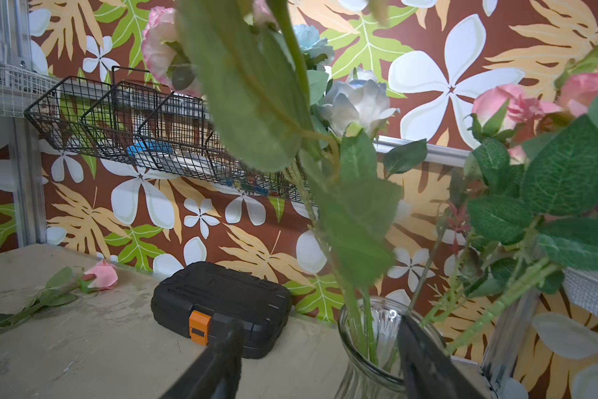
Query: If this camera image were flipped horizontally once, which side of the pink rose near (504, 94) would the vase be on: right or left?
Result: right
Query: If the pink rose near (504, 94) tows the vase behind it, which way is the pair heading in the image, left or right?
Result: right
